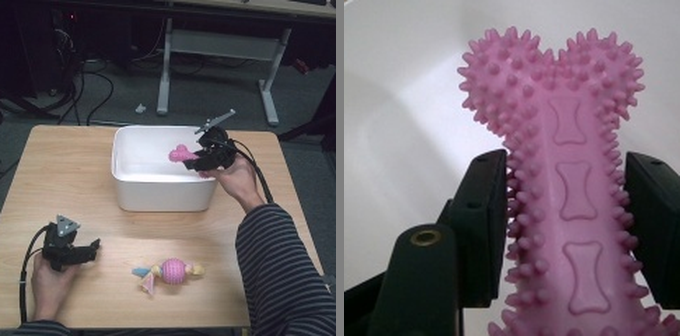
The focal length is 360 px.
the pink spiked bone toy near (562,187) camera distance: 0.09 meters
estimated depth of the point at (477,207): 0.08 meters
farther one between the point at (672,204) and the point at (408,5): the point at (408,5)
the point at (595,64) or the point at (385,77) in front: the point at (595,64)
